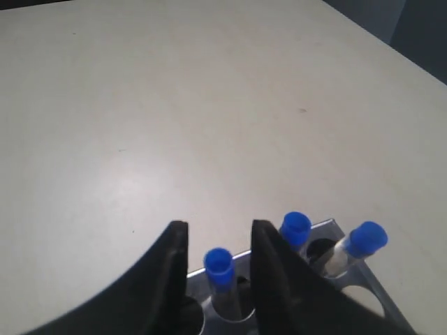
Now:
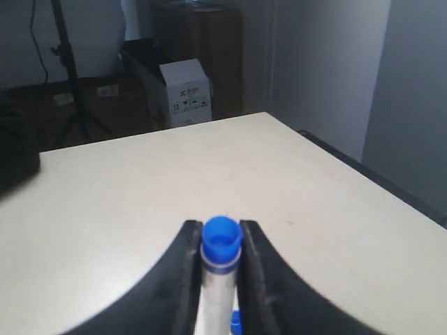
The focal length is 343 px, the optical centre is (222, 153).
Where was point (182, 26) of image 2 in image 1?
out of view
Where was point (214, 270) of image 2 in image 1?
moved
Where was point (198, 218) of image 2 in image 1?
[185, 101]
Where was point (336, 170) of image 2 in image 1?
[369, 47]
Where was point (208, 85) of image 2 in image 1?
out of view
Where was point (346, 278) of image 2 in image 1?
[375, 183]
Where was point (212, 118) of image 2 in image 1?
out of view
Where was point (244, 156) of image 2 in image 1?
[249, 26]
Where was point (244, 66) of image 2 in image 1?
out of view
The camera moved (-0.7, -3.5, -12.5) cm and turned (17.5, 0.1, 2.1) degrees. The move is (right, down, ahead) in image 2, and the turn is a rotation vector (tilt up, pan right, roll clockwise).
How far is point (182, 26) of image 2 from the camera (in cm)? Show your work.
Same point in image 1: out of view, so can't triangulate
Depth by eye ≈ 168.2 cm
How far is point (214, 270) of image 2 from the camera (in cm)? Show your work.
Same point in image 1: it moved, so can't triangulate
Depth by eye ≈ 10.6 cm
